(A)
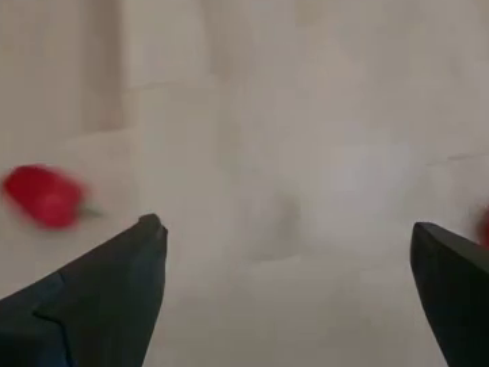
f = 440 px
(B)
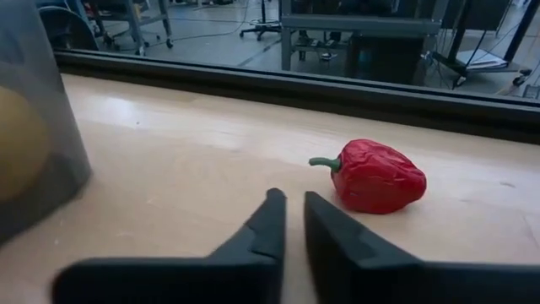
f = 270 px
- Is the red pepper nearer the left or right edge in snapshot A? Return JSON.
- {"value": "left"}
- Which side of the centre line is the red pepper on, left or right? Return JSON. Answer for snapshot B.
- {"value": "right"}
